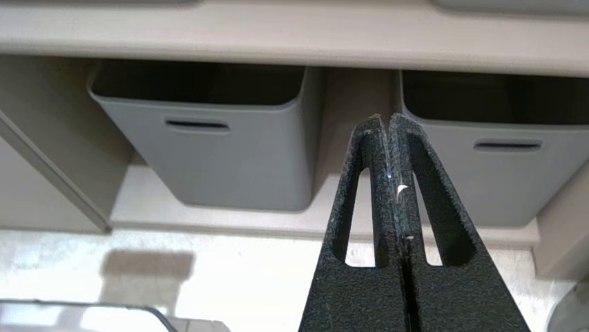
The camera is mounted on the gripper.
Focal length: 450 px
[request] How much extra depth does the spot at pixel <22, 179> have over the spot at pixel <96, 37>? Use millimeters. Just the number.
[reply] 217
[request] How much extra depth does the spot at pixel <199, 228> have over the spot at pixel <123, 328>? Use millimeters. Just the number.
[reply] 296
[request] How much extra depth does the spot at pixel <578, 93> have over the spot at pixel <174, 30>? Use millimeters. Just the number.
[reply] 107
